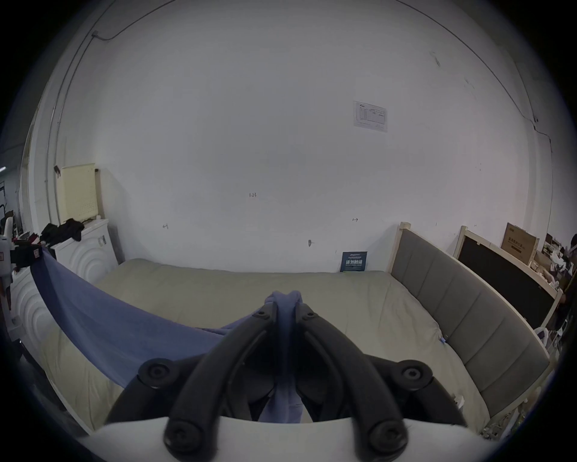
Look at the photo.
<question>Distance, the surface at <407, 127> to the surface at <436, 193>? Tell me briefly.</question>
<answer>Taking depth into account, the surface at <407, 127> and the surface at <436, 193> are 520 millimetres apart.</answer>
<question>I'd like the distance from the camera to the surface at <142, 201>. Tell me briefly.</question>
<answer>The depth of the surface at <142, 201> is 916 millimetres.</answer>
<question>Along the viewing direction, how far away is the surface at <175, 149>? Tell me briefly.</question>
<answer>The distance from the camera to the surface at <175, 149> is 825 millimetres.</answer>
